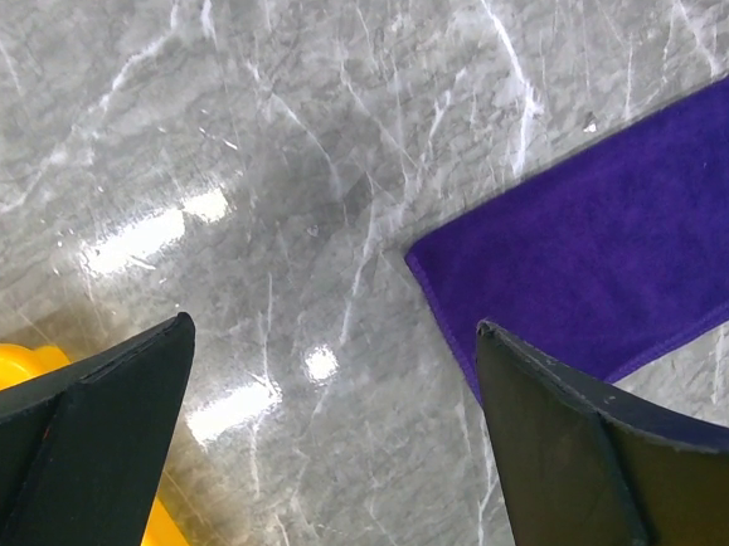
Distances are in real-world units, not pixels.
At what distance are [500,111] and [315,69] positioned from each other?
10.8cm

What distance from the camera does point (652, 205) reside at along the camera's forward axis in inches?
12.19

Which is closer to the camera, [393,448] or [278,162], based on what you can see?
[278,162]

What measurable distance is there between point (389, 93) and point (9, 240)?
0.208 m

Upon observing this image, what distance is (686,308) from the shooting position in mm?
327

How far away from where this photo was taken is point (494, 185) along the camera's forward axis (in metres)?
0.289

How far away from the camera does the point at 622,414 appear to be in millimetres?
82

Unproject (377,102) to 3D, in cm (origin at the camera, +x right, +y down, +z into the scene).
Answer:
(0.7, -9.3, 26.7)

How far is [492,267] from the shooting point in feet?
0.958

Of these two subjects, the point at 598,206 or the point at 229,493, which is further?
the point at 598,206

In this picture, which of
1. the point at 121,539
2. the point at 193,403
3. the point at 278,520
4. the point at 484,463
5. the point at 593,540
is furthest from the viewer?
the point at 484,463

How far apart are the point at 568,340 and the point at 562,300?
26 millimetres

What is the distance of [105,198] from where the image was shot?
0.244 metres

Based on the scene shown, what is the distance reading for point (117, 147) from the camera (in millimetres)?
242

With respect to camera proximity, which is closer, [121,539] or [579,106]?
[121,539]

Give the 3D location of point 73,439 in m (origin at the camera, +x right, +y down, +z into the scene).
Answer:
(-0.052, 0.030, 0.086)

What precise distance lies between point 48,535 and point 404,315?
223mm

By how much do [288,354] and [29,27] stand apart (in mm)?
205

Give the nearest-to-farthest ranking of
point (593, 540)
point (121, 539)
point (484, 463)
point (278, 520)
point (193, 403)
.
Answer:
point (593, 540) < point (121, 539) < point (193, 403) < point (278, 520) < point (484, 463)

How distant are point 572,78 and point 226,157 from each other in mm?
205

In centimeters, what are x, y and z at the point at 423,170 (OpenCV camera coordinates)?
(3.3, -5.8, 27.9)

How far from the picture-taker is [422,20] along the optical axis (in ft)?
0.873

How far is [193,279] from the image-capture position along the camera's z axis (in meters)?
0.259
